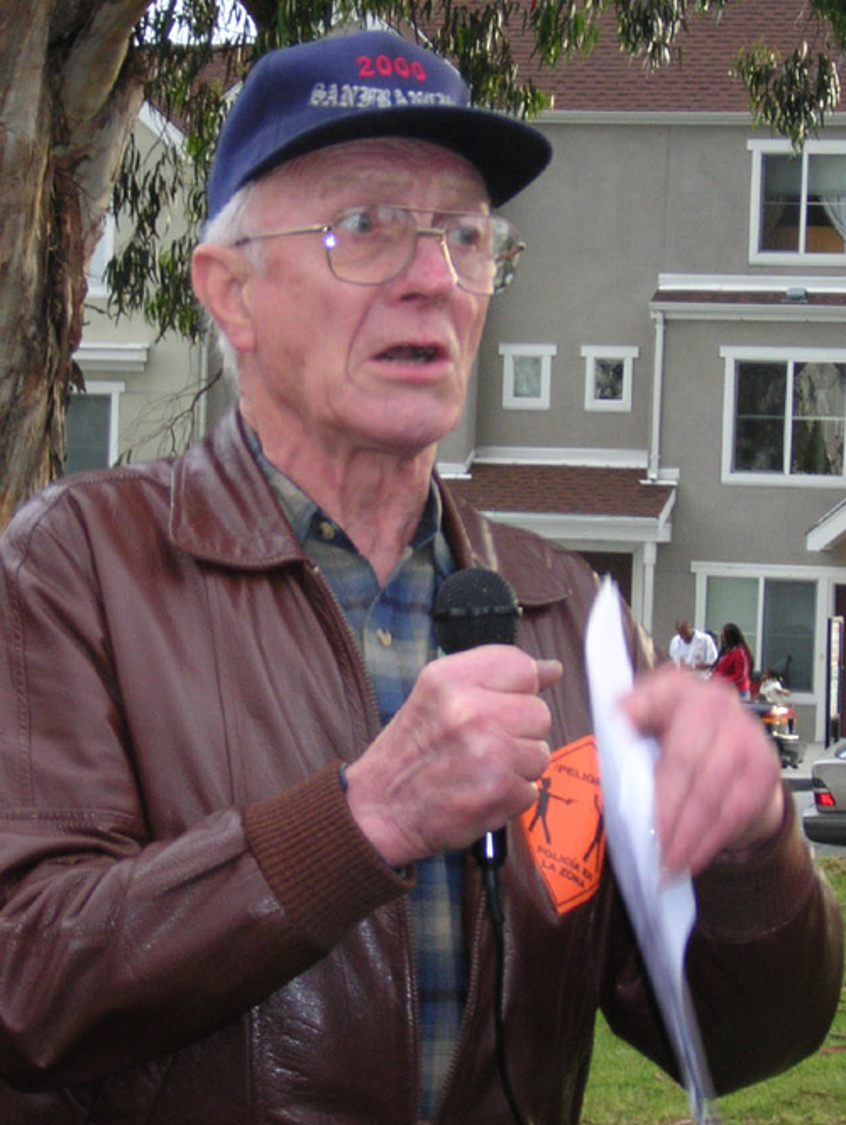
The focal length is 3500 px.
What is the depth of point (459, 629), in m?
1.97
